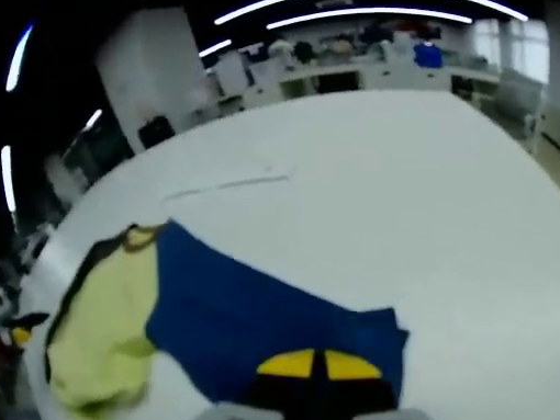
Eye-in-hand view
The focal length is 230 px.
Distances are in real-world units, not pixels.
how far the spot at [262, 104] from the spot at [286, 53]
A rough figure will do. ~95 in
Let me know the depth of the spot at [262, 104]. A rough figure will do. ~84 in
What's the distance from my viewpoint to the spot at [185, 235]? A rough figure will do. ~12 in
